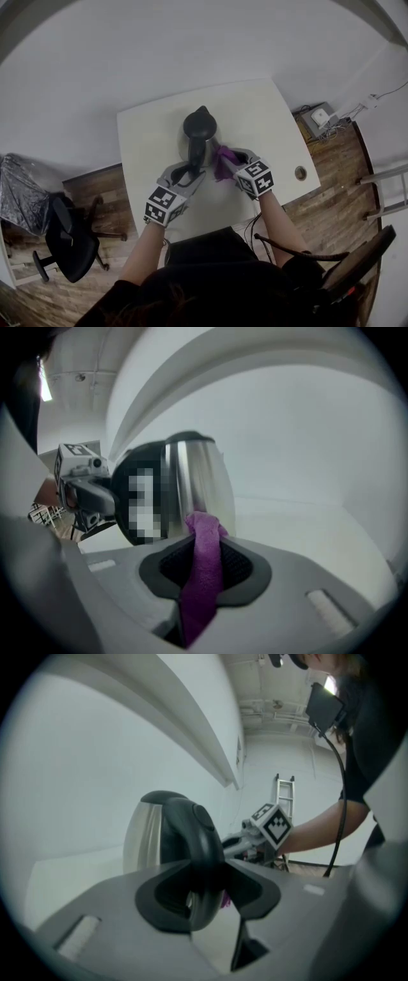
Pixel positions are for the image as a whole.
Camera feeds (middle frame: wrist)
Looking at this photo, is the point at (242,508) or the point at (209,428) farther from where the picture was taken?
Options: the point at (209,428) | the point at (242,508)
the point at (209,428)

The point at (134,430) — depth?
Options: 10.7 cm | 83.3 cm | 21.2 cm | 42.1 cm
83.3 cm

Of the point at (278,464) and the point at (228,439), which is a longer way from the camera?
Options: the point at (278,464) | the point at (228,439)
the point at (228,439)

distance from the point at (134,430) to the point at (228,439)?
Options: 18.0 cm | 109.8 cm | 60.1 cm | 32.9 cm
109.8 cm

